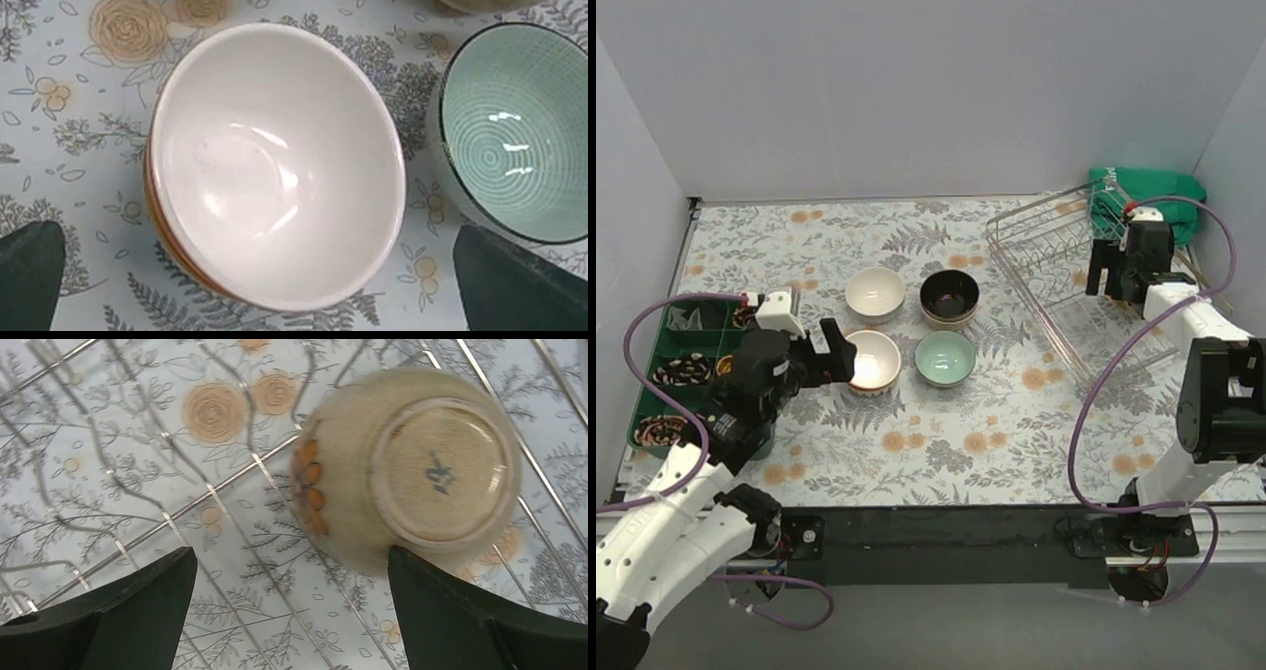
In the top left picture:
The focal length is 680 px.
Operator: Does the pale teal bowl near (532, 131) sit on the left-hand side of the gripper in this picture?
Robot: No
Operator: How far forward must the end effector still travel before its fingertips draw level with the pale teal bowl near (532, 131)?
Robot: ~16.6 cm
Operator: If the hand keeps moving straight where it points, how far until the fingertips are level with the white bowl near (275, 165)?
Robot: ~11.9 cm
